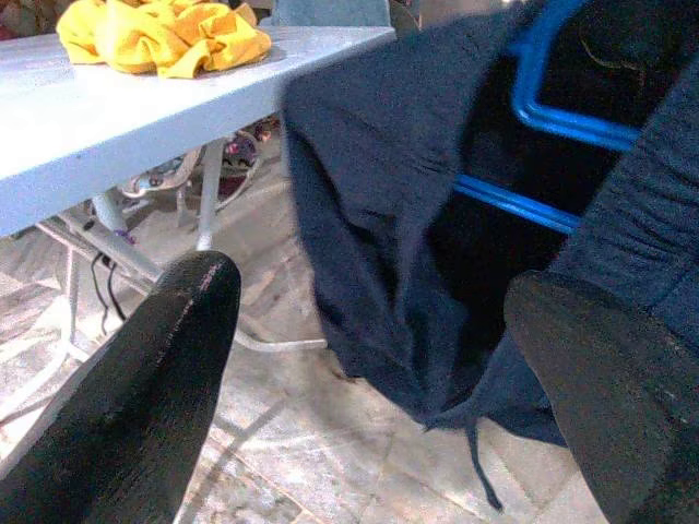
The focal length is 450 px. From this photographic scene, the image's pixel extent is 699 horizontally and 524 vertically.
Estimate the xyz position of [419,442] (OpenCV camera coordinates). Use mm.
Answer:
(127, 354, 872)

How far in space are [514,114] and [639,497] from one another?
0.497ft

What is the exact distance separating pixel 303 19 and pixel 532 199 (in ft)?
3.610

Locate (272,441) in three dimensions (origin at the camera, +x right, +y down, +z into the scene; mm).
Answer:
(-165, 355, 879)

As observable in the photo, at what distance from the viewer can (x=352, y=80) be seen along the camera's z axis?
8.32 inches

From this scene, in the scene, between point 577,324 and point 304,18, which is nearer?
point 577,324

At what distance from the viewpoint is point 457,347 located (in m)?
0.279

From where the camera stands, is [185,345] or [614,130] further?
[614,130]

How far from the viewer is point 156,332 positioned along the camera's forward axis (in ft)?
0.218

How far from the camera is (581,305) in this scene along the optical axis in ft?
0.257

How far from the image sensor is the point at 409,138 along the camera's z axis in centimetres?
19.0

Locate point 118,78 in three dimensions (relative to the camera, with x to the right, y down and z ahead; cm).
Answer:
(-28.0, -22.0, 51.9)

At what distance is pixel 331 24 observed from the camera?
1.126m

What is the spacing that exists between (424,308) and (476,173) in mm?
91

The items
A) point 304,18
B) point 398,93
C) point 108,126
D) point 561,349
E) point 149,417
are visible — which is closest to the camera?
point 149,417

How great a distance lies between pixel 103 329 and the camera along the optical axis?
1.110 metres

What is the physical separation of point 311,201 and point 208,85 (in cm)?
26.9

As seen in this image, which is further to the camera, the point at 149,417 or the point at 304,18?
the point at 304,18

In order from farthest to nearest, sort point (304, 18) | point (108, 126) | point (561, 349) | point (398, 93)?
point (304, 18) > point (108, 126) > point (398, 93) > point (561, 349)

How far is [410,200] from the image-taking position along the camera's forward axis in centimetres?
21.1

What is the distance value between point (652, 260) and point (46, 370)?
1.149 m

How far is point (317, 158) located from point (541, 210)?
0.128 meters

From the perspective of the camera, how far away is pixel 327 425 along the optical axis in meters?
0.904
